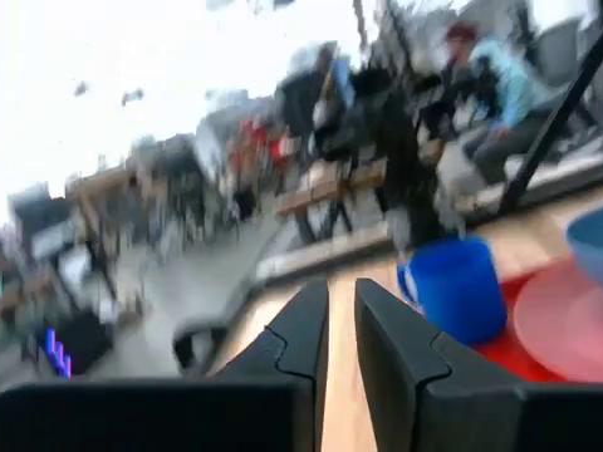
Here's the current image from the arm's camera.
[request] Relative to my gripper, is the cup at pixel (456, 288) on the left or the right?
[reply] right
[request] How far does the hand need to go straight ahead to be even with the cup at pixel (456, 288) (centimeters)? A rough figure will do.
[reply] approximately 26 cm
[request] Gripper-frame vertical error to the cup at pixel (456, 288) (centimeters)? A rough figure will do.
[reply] 14 cm down
